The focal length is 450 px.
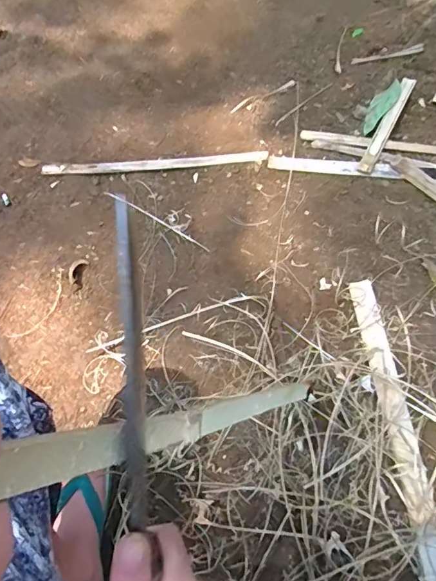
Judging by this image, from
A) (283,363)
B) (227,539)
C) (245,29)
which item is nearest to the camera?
(227,539)

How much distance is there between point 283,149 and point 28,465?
0.85 m

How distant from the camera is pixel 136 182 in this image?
95.3cm

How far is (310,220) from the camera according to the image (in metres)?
0.88

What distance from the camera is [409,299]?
78.9 cm

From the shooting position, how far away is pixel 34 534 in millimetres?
420

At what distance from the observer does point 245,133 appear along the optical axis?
97.8 centimetres

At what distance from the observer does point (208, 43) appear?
1113 mm

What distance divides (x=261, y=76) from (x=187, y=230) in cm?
44.2

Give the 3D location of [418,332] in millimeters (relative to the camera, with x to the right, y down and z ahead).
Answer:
(341, 71, 774)

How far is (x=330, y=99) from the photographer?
3.222ft

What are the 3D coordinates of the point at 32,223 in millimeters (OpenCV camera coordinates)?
(-374, -136, 914)

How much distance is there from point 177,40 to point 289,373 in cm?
88.6

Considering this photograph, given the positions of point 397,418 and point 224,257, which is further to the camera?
point 224,257

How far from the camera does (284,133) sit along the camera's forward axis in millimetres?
953

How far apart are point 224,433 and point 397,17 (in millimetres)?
1004

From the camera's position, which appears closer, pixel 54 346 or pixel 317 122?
pixel 54 346

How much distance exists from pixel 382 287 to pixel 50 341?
59.7cm

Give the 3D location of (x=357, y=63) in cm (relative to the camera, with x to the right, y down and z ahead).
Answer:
(31.1, -50.9, 101.6)

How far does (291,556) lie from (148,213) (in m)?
0.64

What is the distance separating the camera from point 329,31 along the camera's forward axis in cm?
108.5

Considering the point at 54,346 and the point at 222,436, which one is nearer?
the point at 222,436

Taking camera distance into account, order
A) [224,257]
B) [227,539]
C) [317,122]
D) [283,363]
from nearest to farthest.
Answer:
[227,539]
[283,363]
[224,257]
[317,122]
